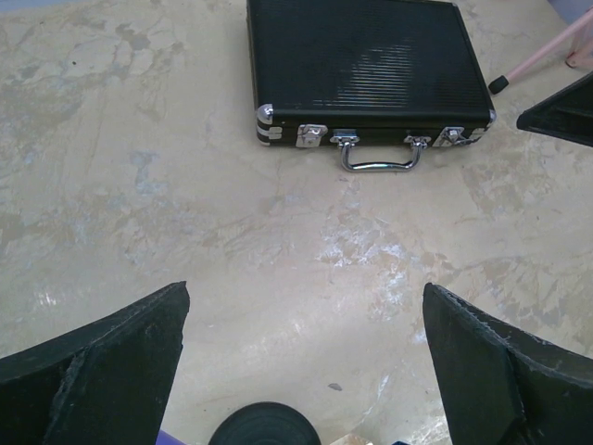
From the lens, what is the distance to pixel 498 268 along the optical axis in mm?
474

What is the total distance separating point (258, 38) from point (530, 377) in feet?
1.555

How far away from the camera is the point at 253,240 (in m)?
0.442

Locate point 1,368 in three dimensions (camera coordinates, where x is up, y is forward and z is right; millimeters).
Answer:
(-27, 77, -55)

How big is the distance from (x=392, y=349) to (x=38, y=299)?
35.2 centimetres

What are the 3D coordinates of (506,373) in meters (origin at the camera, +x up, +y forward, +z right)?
(-0.031, 0.079, 0.044)

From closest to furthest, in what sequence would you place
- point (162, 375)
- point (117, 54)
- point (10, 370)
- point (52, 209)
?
point (10, 370) < point (162, 375) < point (52, 209) < point (117, 54)

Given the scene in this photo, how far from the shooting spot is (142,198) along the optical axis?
44.1cm

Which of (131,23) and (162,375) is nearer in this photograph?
(162,375)

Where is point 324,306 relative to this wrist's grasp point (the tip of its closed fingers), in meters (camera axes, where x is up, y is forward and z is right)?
(-0.065, 0.278, 0.028)

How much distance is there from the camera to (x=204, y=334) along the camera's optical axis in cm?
39.9

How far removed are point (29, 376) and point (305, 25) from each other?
0.495 m

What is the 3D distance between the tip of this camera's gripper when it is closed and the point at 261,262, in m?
0.289

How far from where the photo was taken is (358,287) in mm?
439

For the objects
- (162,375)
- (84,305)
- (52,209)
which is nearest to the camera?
(162,375)

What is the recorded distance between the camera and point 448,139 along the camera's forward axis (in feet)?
1.628

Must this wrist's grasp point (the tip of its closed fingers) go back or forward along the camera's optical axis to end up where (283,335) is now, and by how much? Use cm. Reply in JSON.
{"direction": "forward", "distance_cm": 26.1}

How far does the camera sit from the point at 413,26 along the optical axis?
1.691 ft

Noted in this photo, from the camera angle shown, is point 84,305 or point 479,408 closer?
point 479,408

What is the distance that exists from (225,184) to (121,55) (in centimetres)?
21.5

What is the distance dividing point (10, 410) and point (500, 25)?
0.788 metres

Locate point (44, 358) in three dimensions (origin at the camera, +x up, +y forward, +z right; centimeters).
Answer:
(-2.7, 8.3, -5.1)

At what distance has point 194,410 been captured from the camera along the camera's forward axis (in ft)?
1.225

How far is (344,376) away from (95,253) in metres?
0.280

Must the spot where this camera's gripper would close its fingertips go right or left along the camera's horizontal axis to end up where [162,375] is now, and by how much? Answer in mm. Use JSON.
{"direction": "left", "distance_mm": 45}

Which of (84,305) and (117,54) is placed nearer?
(84,305)

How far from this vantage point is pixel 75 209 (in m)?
0.427
